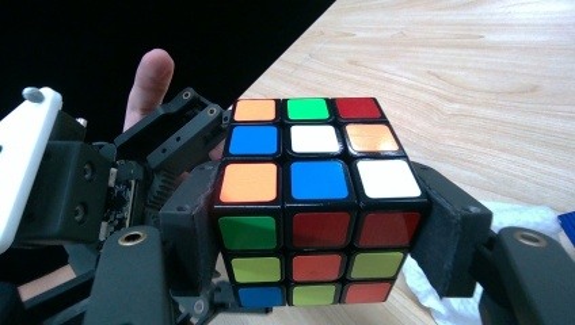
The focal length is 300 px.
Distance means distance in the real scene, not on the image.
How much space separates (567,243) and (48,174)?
0.872ft

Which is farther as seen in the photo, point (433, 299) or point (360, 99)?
point (433, 299)

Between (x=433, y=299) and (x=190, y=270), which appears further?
(x=433, y=299)

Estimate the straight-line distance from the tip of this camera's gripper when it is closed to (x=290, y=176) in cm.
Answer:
3.2

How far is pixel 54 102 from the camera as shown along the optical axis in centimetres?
10.8

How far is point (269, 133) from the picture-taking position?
9.5cm

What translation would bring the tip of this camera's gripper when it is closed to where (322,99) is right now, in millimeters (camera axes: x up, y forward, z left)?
(31, 3, -5)

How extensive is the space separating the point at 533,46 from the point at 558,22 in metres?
0.03

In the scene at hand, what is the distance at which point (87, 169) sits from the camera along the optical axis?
0.411 ft

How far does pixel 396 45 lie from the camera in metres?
0.37

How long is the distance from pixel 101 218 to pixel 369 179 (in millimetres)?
122

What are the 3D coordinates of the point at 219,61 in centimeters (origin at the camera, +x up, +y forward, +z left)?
(34.9, 101.8, 23.3)

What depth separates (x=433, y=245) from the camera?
3.01 inches

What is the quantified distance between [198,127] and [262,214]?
9.8 centimetres

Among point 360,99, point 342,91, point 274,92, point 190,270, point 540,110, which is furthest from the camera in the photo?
point 274,92

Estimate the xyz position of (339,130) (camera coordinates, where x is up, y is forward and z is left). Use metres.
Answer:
(0.010, 0.097, -0.018)

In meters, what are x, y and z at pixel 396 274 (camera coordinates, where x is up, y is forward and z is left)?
(-0.036, 0.094, -0.035)

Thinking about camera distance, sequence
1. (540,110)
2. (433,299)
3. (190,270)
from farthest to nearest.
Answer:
(540,110) > (433,299) > (190,270)

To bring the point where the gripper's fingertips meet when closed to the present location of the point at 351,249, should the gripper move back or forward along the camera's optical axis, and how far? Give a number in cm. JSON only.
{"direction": "back", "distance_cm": 2.8}

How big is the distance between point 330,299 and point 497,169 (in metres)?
0.19

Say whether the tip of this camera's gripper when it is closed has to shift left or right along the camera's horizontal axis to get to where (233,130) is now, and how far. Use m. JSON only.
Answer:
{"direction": "left", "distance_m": 0.026}

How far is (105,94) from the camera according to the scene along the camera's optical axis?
0.88 m

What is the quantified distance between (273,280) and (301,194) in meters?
0.03

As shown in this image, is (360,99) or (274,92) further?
(274,92)

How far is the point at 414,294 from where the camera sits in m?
0.20

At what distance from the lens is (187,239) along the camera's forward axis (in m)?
0.07

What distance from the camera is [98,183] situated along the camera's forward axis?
0.13m
